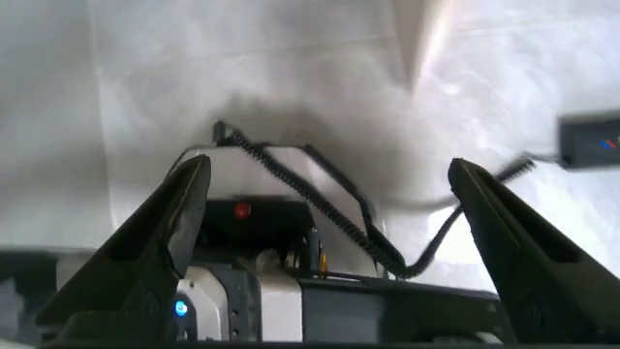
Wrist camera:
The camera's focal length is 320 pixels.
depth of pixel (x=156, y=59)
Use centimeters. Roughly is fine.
Around 87 centimeters.
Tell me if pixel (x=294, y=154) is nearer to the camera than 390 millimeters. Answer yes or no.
No.
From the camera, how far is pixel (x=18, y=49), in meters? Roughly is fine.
Around 0.75 meters.
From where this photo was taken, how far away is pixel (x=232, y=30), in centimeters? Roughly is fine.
Around 80 centimeters.
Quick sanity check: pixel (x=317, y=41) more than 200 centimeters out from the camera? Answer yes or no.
No.
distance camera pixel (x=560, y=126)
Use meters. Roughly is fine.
Around 0.66 meters.
